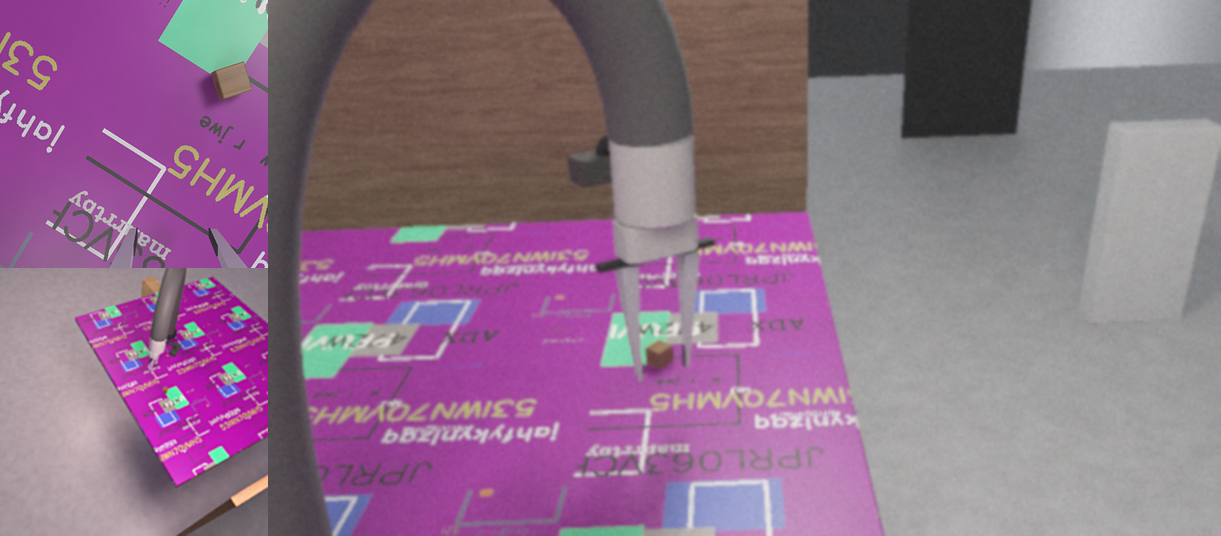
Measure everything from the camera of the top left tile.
wrist camera vertical offset from the gripper's centerline to the block
[cm] A rough figure will do.
up by 9

The block — depth? [cm] A rough figure will do. Digits only.
18

Sideways move to line up with the block, please. [cm] A rough figure will do.
right by 4

